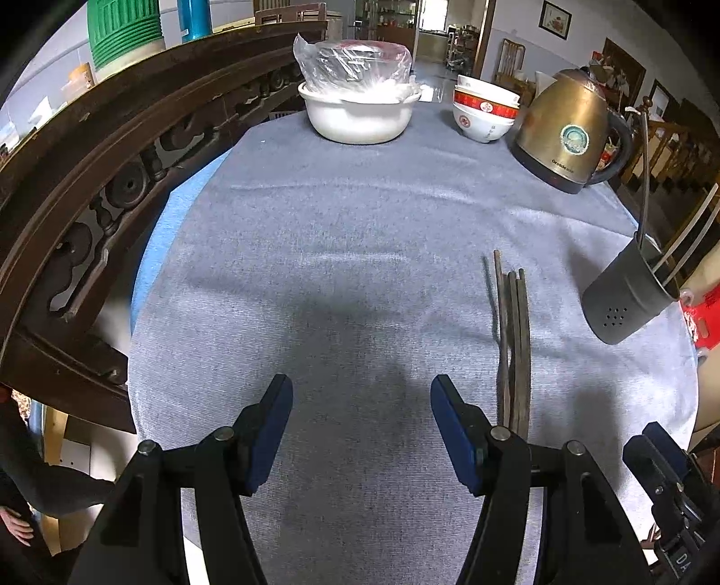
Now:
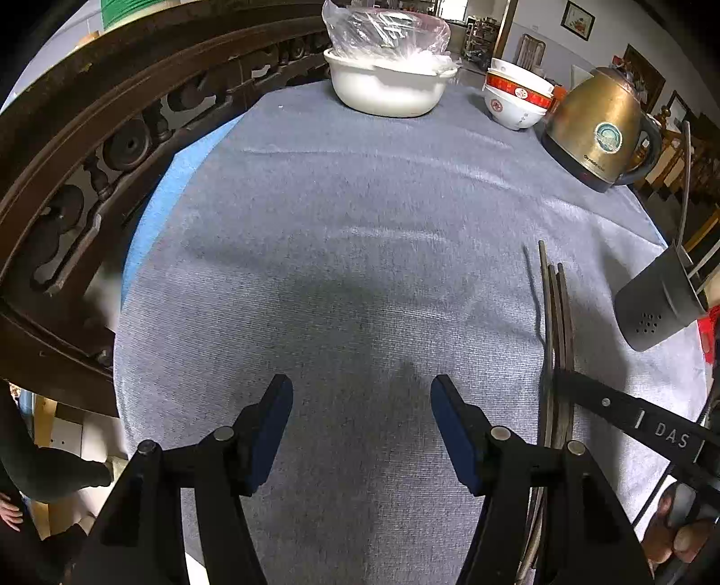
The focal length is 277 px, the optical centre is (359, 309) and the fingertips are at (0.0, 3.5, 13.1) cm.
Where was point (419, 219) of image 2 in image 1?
[383, 242]
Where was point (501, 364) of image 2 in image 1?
[456, 365]
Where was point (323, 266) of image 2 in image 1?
[299, 289]
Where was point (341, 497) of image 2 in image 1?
[336, 496]
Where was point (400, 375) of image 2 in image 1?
[364, 378]
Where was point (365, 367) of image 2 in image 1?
[333, 373]
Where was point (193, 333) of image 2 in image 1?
[194, 349]
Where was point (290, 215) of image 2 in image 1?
[272, 246]
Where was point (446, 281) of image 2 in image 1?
[404, 295]
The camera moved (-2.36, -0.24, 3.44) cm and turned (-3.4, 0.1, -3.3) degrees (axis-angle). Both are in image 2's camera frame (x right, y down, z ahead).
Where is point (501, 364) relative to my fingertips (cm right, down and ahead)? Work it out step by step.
Same point in image 1: (456, 365)
Lens distortion: too large to triangulate
Estimated depth ≈ 16.5 cm
Right of the camera ≈ 9.5 cm
Down from the camera ≈ 3.7 cm
Offset = (right, down, depth) - fingertips = (9.5, 3.7, 16.5) - (0.0, 3.5, 13.1) = (9.5, 0.2, 3.4) cm
Would closing now pinch that exact spot? no
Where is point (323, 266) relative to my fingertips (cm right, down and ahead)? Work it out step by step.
Same point in image 1: (299, 289)
Lens distortion: small
Corrected for the turn = (299, 289) rotated by (3.4, -0.1, 3.3) degrees = (300, 269)
Disparity in x = 300 - 323 = -23 px
Pixels from centre = 300 - 359 = -59 px
Depth = (focal length * move right - pixels from centre * move ahead) / disparity = (277 * (-2.36) - (-59) * 3.44) / (-23) = (-653.72 - (-202.96)) / (-23) = -450.76 / (-23) = 19.6 cm
Right of the camera = (x - centre x) * depth / focal length = (323 - 359) * 19.6 / 277 = -2.5 cm
Down from the camera = (y - centre y) * depth / focal length = (266 - 309) * 19.6 / 277 = -3.0 cm
Offset = (right, down, depth) - fingertips = (-2.5, -3.0, 19.6) - (0.0, 3.5, 13.1) = (-2.5, -6.5, 6.5) cm
Would closing now pinch that exact spot? no
